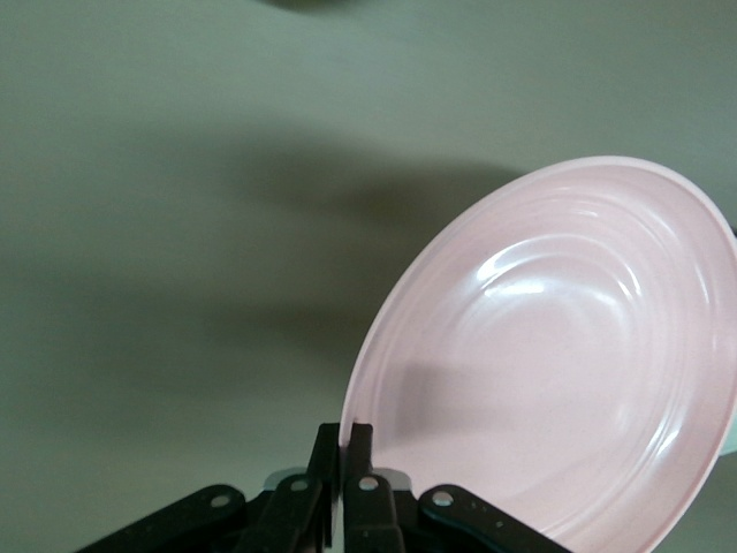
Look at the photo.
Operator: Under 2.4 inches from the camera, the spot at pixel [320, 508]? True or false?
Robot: false
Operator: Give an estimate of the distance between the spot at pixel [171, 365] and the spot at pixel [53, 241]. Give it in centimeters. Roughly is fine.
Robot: roughly 11 centimeters
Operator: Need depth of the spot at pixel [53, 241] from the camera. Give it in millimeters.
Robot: Somewhere near 280 millimeters.
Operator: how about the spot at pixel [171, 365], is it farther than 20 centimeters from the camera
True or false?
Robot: true
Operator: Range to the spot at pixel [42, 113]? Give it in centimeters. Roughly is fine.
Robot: 25 centimeters, roughly.
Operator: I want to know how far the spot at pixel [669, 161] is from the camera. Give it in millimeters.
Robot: Estimated at 296 millimeters.
